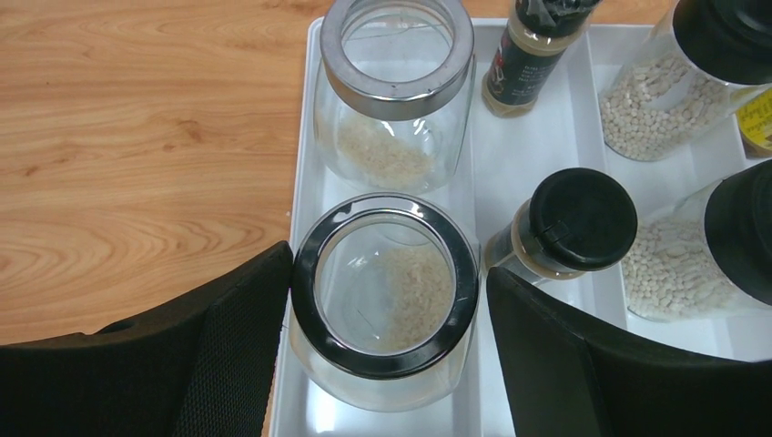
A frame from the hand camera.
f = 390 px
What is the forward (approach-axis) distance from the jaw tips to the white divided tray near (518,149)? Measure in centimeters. 13.3
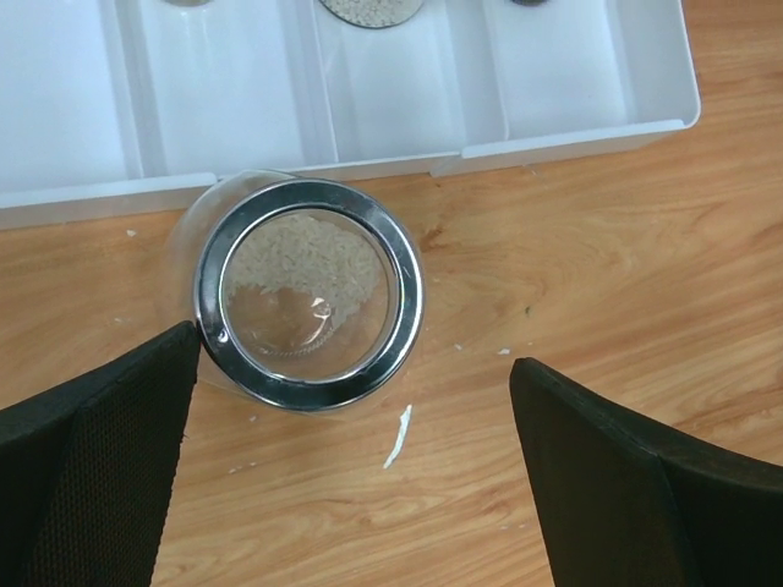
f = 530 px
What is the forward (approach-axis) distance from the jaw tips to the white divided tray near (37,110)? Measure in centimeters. 12.7
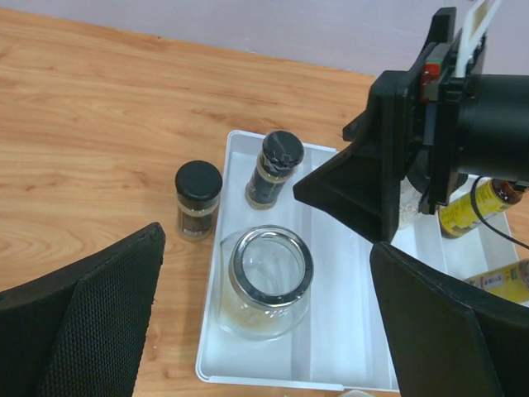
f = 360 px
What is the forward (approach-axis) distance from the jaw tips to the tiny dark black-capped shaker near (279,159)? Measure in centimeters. 16.4
